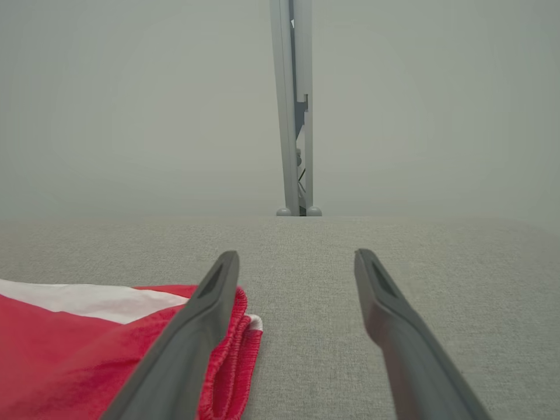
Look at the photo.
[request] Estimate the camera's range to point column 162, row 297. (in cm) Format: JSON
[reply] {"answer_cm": 23.7}
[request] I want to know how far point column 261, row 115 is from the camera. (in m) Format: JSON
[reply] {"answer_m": 0.643}
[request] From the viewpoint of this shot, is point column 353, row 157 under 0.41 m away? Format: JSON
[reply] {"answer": false}
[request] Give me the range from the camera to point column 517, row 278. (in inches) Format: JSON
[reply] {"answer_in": 10.8}
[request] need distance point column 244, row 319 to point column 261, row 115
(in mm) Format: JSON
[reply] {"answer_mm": 523}
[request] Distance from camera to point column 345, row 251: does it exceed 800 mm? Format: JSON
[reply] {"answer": false}
